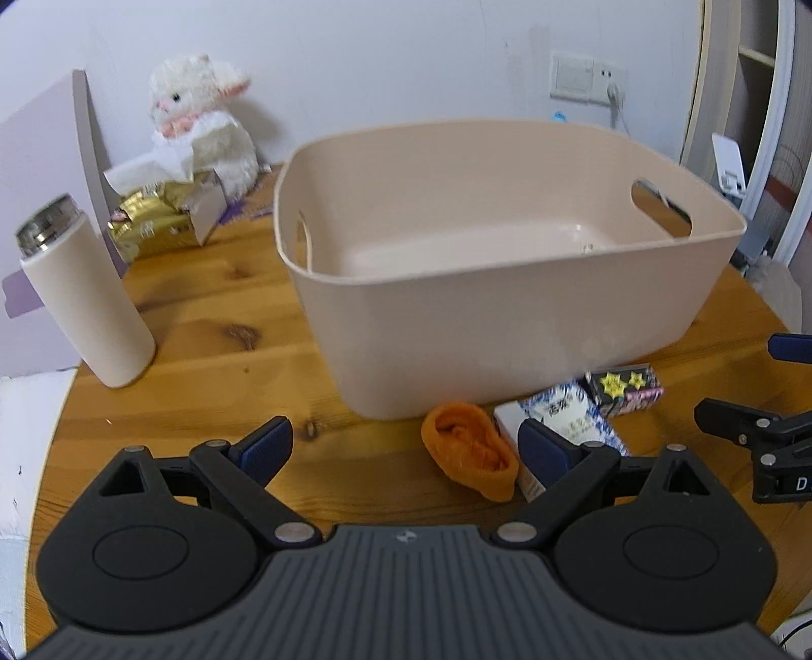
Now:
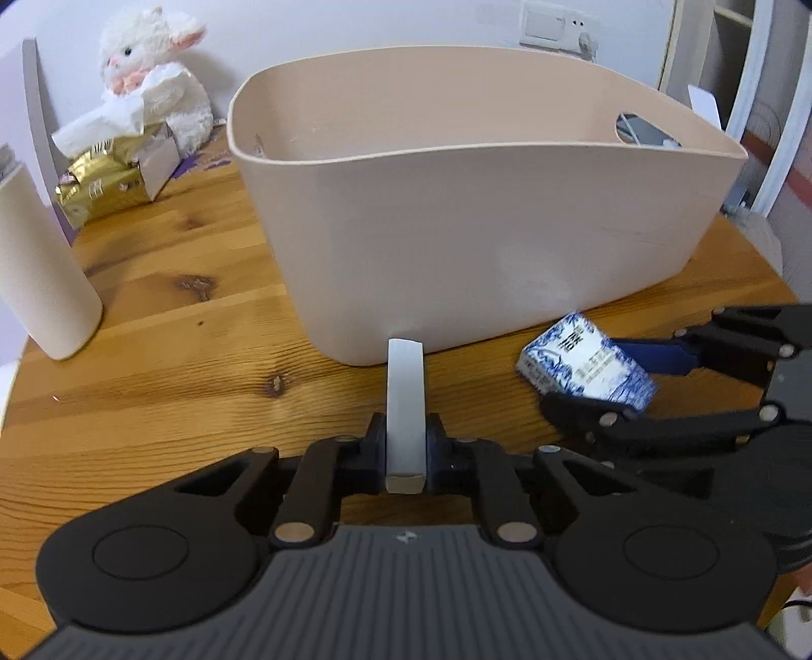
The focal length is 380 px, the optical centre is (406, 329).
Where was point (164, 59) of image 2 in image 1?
[212, 106]
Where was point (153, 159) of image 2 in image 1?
[202, 206]
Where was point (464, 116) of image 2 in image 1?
[489, 185]
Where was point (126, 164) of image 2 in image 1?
[176, 209]
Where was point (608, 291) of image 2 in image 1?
[604, 362]
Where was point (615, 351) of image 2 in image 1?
[597, 420]
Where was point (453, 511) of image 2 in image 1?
hidden
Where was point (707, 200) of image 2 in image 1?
[706, 276]
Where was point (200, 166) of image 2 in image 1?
[246, 215]
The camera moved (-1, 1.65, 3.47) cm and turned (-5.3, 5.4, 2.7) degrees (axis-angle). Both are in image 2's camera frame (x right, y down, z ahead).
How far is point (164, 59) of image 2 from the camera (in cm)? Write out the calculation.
Match in image 1: (212, 106)
Lens distortion: too large to triangulate
Depth ≈ 30.2 cm
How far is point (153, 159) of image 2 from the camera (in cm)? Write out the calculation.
Match in image 1: (202, 206)
Lens distortion: too large to triangulate
Depth ≈ 31.4 cm
